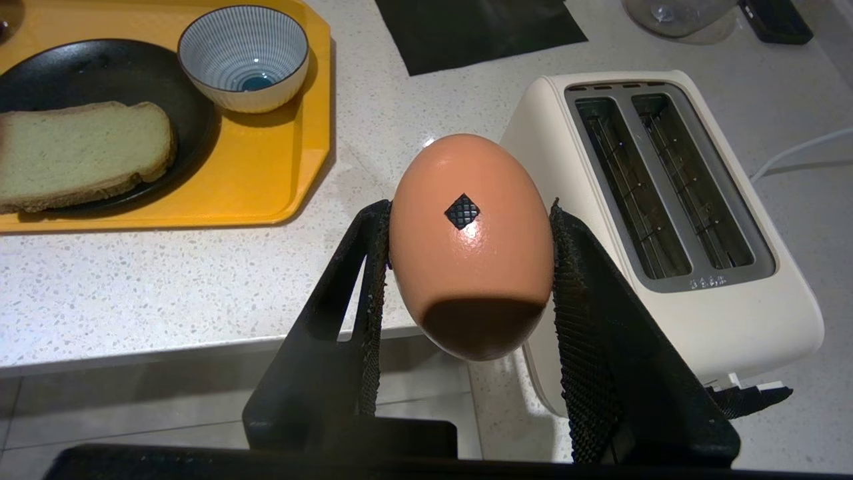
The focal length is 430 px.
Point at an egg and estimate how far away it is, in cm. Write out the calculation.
Position in the image: (469, 231)
Edges: (389, 247), (553, 247)
Size in the image = 553 - 389 = 164 px
Actual size ≈ 4.4 cm
Distance = focal length · actual size / size in the image = 430 · 4.4 / 164 = 11.5 cm
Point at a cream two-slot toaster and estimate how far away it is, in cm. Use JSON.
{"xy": [614, 139], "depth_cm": 29.8}
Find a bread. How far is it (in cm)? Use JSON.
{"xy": [84, 151], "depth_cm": 36.9}
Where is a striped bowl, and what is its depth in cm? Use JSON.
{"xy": [244, 42], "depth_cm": 43.4}
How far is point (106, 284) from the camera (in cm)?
35.3
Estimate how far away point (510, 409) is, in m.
0.336
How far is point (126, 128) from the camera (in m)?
0.383
